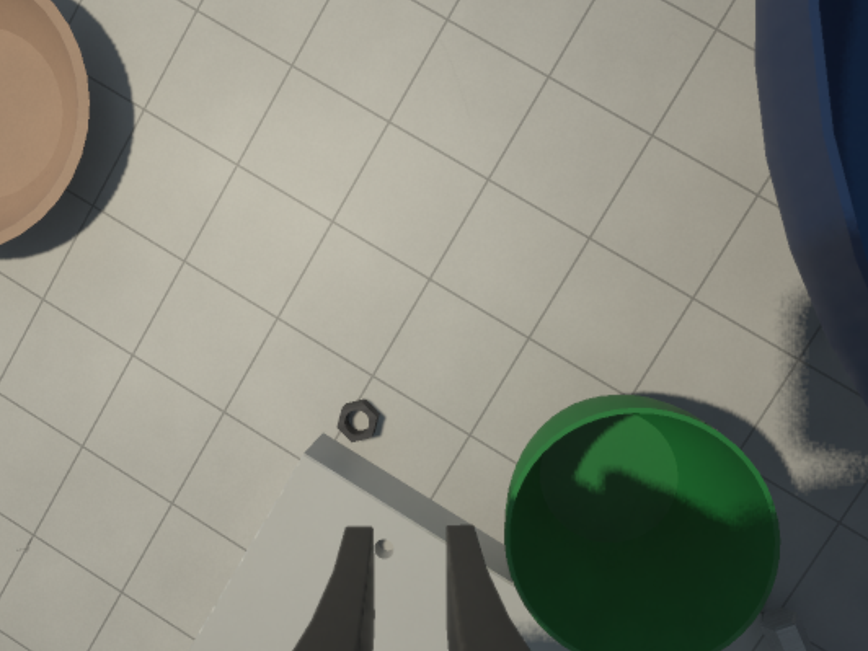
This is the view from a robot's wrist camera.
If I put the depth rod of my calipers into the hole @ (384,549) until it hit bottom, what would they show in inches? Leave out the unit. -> 0.2
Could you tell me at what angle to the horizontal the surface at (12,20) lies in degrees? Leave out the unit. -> 37
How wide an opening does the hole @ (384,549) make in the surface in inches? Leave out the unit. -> 0.2
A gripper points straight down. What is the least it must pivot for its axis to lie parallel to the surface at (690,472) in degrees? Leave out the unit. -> 23
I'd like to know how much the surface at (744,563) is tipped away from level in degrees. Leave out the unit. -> 86
